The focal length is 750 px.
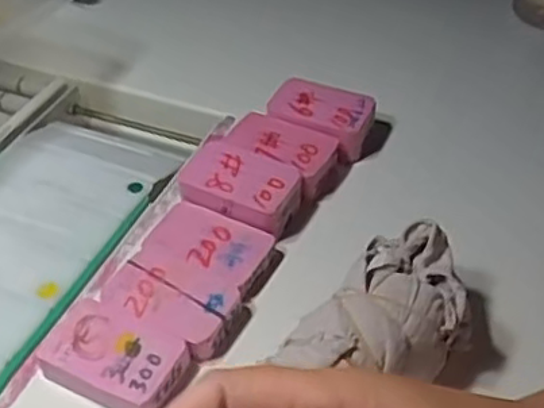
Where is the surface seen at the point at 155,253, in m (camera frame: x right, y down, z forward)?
(-0.067, 0.028, 0.432)

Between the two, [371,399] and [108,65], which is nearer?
[371,399]

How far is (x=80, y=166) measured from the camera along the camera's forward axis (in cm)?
50.2

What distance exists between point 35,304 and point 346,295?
0.178 metres

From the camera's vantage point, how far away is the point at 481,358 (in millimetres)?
395

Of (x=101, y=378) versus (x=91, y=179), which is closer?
(x=101, y=378)

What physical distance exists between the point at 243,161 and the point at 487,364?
0.625ft

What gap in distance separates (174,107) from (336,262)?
7.44 inches

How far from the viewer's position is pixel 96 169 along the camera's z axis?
50.3cm

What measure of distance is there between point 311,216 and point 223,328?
11.2 cm

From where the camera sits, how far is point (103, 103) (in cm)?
58.8

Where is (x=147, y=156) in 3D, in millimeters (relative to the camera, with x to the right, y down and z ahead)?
(-87, -34, 524)

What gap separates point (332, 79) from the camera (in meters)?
1.010

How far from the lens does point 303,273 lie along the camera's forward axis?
45.8cm

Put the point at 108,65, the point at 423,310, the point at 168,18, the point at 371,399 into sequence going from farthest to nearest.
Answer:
the point at 168,18, the point at 108,65, the point at 423,310, the point at 371,399

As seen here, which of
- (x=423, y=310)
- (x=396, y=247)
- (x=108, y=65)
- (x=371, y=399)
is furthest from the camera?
(x=108, y=65)

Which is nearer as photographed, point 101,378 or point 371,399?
point 371,399

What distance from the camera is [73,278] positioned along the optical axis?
43.3 cm

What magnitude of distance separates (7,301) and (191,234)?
110mm

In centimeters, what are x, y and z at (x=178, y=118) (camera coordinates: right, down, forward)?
(-7.0, -6.5, 56.7)

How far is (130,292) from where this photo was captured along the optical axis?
412 millimetres

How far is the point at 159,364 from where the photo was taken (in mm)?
380

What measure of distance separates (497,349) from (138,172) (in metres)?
0.253
